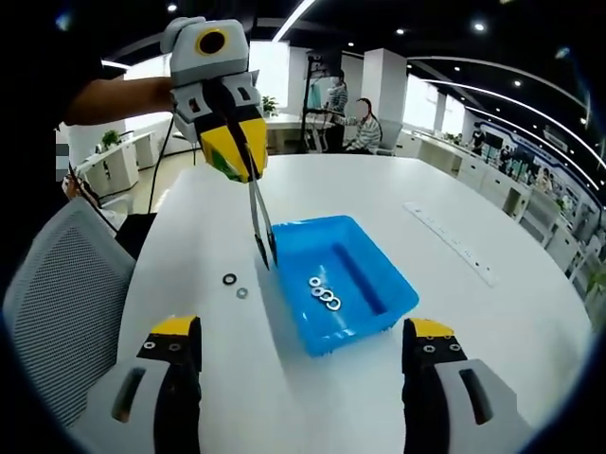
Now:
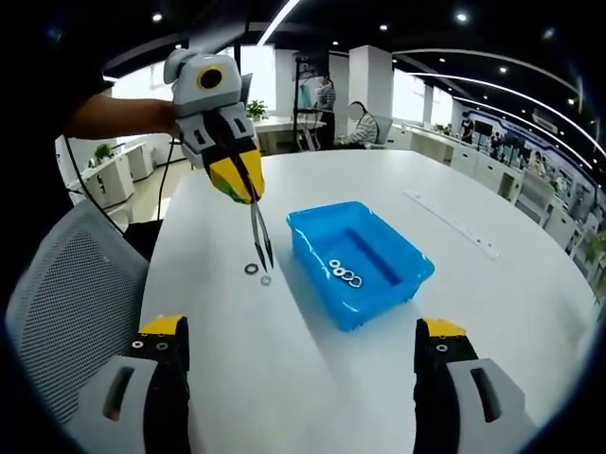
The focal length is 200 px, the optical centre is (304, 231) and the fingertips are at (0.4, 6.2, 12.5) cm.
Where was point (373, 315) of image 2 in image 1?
[346, 343]
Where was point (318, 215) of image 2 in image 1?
[306, 228]
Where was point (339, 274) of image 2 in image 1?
[317, 294]
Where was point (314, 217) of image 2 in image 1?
[301, 230]
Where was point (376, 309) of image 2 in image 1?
[350, 338]
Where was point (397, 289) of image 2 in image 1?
[377, 319]
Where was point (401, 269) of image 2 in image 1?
[384, 294]
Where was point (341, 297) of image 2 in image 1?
[314, 321]
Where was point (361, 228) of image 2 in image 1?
[349, 245]
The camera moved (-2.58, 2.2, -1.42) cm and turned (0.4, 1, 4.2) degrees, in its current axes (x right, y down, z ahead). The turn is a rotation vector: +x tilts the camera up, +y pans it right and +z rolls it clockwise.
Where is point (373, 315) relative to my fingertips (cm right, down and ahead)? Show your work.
Same point in image 1: (346, 343)
Lens distortion: too large to triangulate
Depth ≈ 18.4 cm
Right of the camera ≈ 7.1 cm
Down from the camera ≈ 8.7 cm
From the fingertips = (right, down, depth) − fingertips = (7.1, 8.7, 18.4) − (0.4, 6.2, 12.5) = (6.7, 2.5, 5.9) cm
Between the fingers? no
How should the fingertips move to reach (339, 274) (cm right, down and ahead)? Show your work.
Same point in image 1: (317, 294)
Lens distortion: small
Corrected for the turn = (317, 294) rotated by (-0.4, -1, -4.2) degrees = (318, 294)
Parallax in x = 318 − 339 = -21 px
Pixels from centre = 318 − 304 = 14 px
Depth = (focal length × move right − pixels from centre × move ahead) / parallax = (200 × (-2.58) − 14 × (-1.42)) / (-21) = (-516 − (-19.88)) / (-21) = -496.12 / (-21) = 23.6 cm
Right of the camera ≈ 4.2 cm
Down from the camera ≈ 5.3 cm
From the fingertips = (right, down, depth) − fingertips = (4.2, 5.3, 23.6) − (0.4, 6.2, 12.5) = (3.8, -0.9, 11.1) cm
Between the fingers? no
